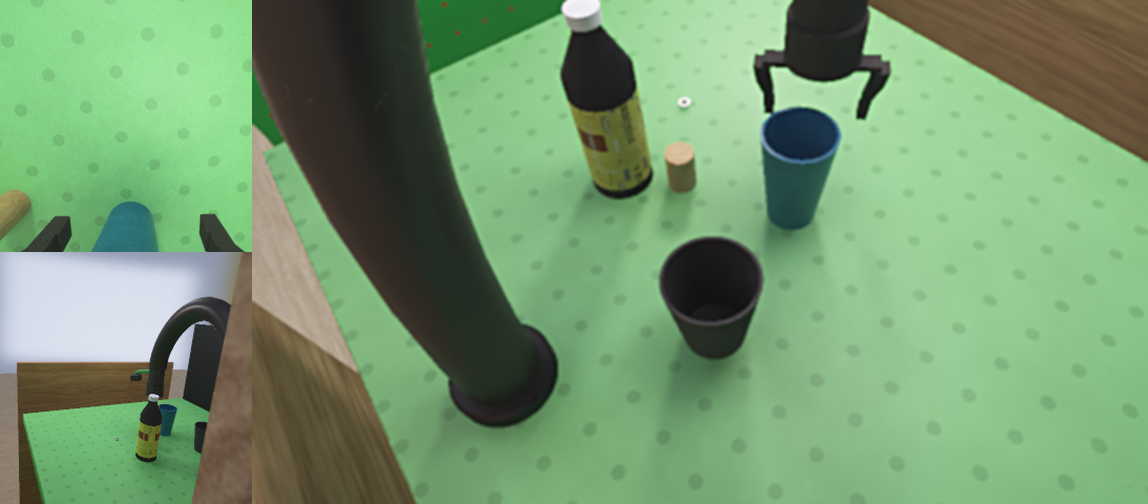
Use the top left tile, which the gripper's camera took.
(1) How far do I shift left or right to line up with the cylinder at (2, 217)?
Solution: Roughly 12 cm to the left.
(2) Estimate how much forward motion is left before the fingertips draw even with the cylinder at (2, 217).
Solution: About 5 cm.
